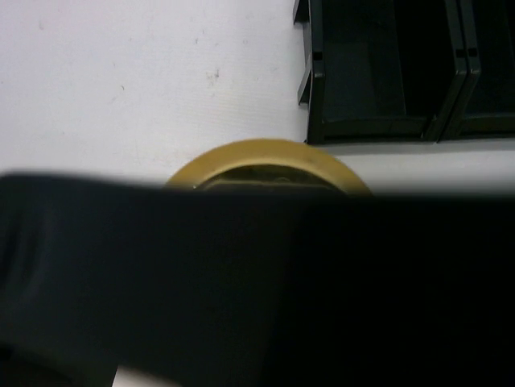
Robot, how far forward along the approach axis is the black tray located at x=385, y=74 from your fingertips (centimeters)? 21.9
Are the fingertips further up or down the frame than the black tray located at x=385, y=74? down
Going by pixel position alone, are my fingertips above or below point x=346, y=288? above
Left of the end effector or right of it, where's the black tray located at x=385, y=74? right
